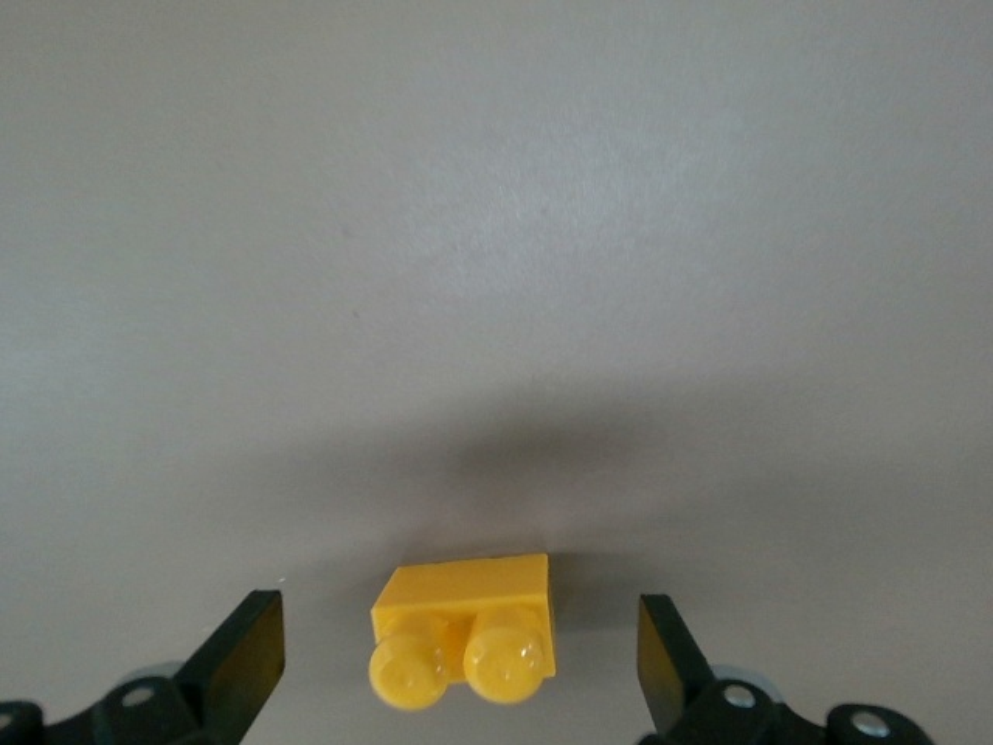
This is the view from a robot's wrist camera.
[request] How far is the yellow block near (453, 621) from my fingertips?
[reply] 0.049 m.
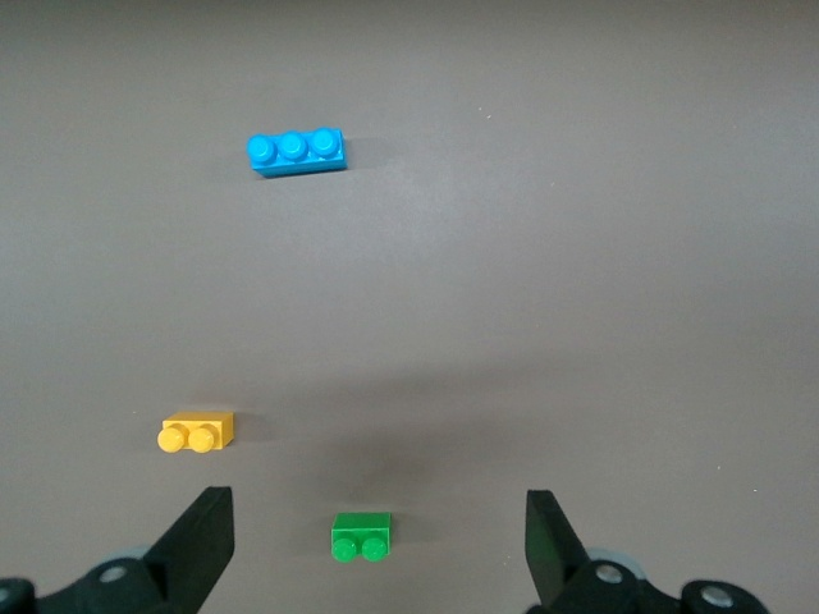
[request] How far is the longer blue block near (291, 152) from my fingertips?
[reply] 0.407 m.
